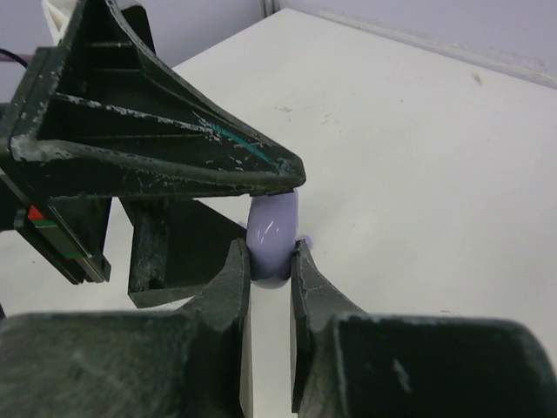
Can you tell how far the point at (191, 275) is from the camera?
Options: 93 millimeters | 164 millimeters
164 millimeters

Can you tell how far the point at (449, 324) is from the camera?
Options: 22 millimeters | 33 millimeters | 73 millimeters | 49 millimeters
33 millimeters

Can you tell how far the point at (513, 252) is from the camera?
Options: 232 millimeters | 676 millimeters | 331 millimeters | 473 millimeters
331 millimeters

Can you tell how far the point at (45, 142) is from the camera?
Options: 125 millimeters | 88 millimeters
88 millimeters

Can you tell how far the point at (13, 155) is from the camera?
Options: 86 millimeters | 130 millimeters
86 millimeters

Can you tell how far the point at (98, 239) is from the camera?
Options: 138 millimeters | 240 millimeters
138 millimeters

